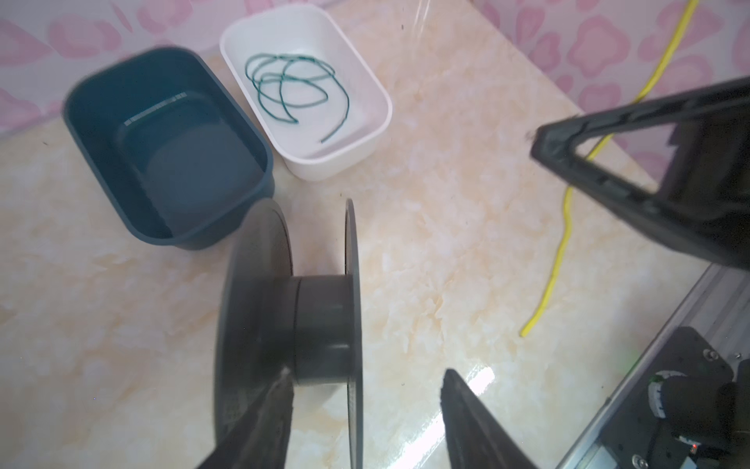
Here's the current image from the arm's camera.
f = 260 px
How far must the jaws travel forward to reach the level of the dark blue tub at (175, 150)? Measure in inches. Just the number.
12.5
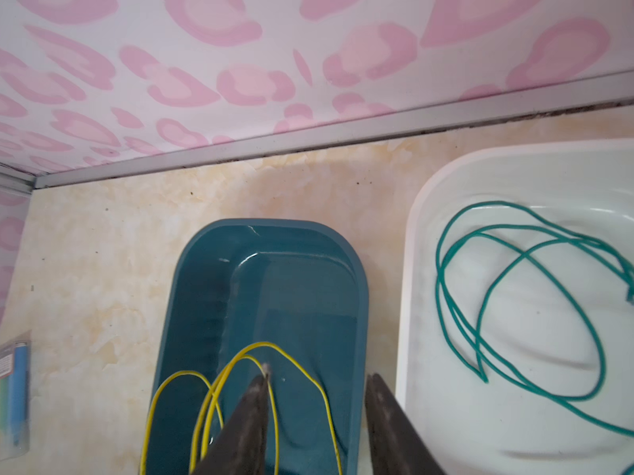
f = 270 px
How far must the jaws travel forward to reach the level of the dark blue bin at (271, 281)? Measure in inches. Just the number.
6.0
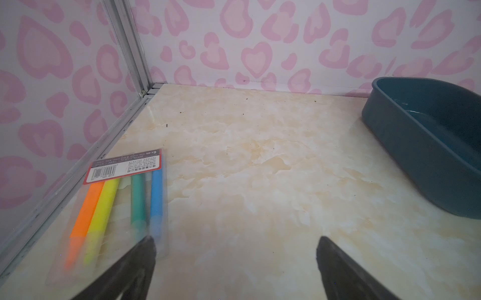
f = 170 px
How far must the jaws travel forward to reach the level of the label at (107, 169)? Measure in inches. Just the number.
5.0
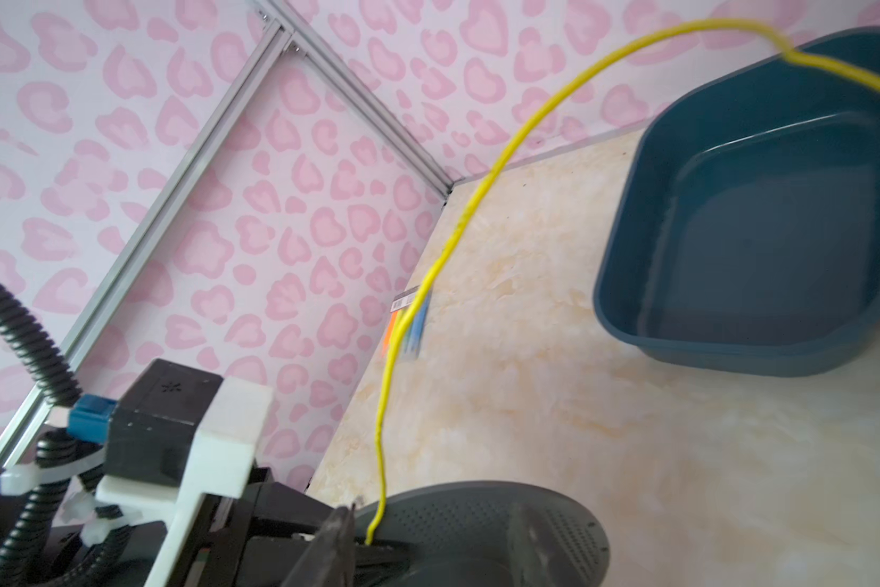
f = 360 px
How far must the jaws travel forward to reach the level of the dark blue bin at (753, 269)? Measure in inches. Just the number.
8.3
